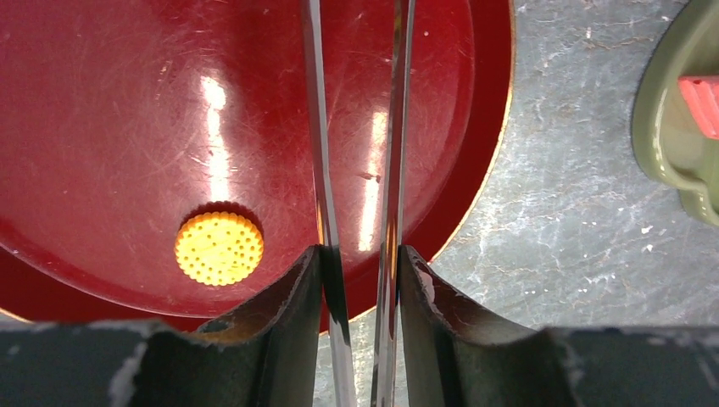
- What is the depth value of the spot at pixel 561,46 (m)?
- Roughly 0.229 m from the viewpoint.
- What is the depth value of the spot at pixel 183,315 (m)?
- Roughly 0.236 m from the viewpoint.
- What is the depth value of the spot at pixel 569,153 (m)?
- Roughly 0.267 m from the viewpoint.
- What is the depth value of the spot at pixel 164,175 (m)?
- Roughly 0.198 m from the viewpoint.
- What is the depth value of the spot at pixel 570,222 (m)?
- Roughly 0.298 m from the viewpoint.
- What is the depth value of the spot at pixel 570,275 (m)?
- Roughly 0.327 m from the viewpoint.
